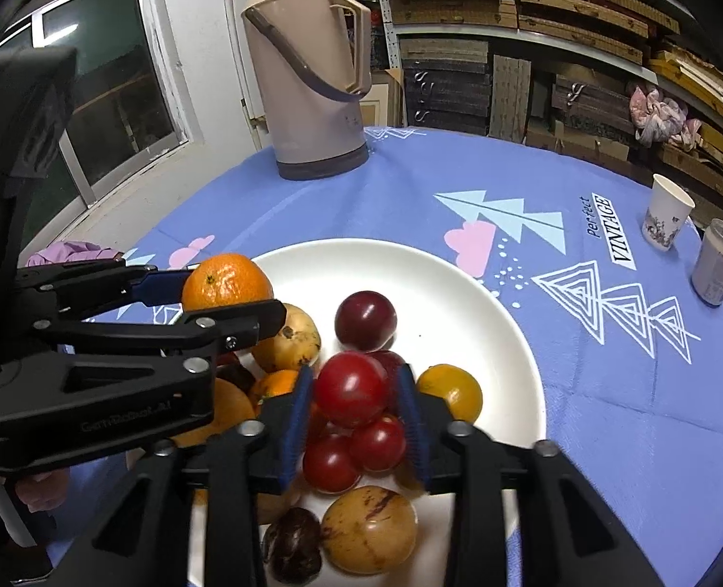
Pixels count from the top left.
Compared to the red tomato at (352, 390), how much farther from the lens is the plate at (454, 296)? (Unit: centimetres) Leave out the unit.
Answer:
8.8
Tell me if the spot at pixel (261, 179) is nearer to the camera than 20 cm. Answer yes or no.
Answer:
No.
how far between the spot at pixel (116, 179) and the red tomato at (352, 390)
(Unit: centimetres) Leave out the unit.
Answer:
140.0
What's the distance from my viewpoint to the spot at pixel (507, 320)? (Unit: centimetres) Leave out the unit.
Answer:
15.9
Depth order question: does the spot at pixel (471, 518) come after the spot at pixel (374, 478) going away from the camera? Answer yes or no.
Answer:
No.
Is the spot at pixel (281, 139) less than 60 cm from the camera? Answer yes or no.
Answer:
Yes.
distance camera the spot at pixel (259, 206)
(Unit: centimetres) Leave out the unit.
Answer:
38.5
